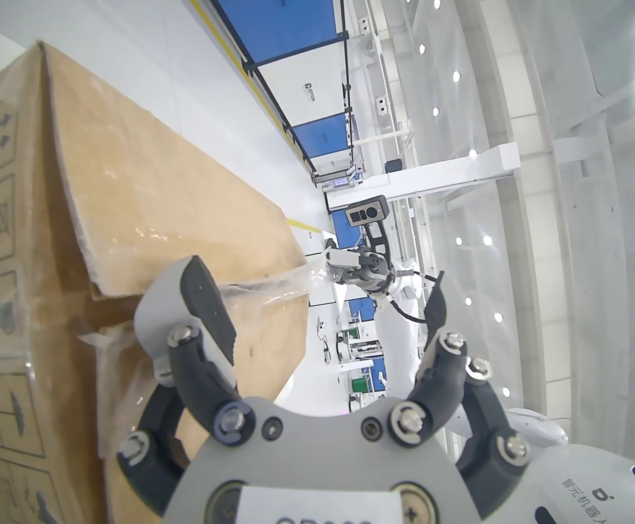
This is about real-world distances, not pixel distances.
A straight line from the spot at x=418, y=301 to the spot at x=134, y=280 would be 0.46 m long.
From the lens, the spot at x=443, y=396 is about 0.07 m away.
The spot at x=504, y=28 appears at a camera distance of 3.72 m.
The spot at x=565, y=281 is at a depth of 3.86 m.
Depth comparison of the spot at x=418, y=301 and the spot at x=339, y=70: the farther is the spot at x=339, y=70.
distance from the spot at x=412, y=6 to the spot at x=565, y=281 is roughly 6.83 m
The spot at x=134, y=280 has a depth from the camera of 0.10 m.
